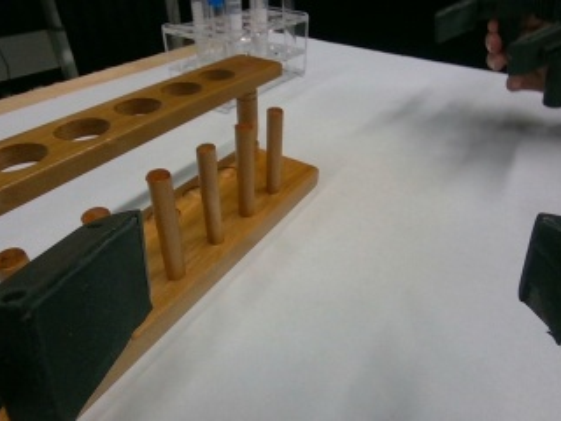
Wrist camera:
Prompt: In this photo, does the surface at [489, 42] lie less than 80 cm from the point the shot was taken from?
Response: Yes.

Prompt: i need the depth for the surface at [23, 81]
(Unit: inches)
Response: 77.6 in.

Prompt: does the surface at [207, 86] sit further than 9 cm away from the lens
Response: Yes.

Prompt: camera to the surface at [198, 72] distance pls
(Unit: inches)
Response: 9.0 in.

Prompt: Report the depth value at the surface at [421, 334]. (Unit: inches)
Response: 7.3 in.

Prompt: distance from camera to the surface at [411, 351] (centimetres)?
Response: 17.7 cm.

